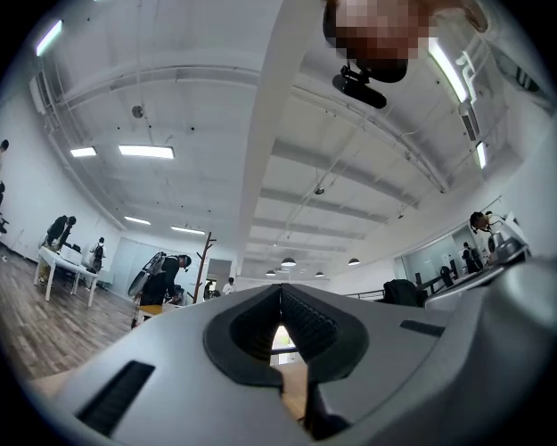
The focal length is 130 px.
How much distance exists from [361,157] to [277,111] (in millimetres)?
2644

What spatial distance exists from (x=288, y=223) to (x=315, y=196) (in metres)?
1.524

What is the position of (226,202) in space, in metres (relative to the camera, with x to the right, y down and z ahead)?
(-1.640, -0.633, 4.090)

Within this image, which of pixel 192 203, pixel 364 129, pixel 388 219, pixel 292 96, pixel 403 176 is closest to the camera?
pixel 292 96

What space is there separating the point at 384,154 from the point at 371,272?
206.57 inches

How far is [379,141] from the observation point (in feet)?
6.821

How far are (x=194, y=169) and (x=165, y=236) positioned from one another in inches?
140.06

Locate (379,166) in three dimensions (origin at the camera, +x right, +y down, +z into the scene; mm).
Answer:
(2429, -1360, 2645)

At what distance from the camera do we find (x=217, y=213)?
462.8cm

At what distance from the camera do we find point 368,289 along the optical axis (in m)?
5.143

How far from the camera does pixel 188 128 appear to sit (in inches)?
78.33

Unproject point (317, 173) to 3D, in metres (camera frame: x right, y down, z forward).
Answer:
(0.905, -1.144, 2.928)

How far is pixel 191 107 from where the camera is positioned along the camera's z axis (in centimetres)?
165.1

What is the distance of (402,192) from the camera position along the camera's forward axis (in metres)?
3.317

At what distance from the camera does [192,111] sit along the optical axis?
173.1 cm

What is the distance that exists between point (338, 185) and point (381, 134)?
5.660ft

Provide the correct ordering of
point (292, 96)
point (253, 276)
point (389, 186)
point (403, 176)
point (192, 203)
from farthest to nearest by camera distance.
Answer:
point (253, 276), point (192, 203), point (389, 186), point (403, 176), point (292, 96)

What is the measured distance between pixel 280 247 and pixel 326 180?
4101 millimetres

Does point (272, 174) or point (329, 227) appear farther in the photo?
point (329, 227)

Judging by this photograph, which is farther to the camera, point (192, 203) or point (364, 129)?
point (192, 203)

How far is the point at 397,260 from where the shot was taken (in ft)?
15.595

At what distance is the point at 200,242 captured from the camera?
16.466 feet

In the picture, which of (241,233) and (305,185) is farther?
(305,185)
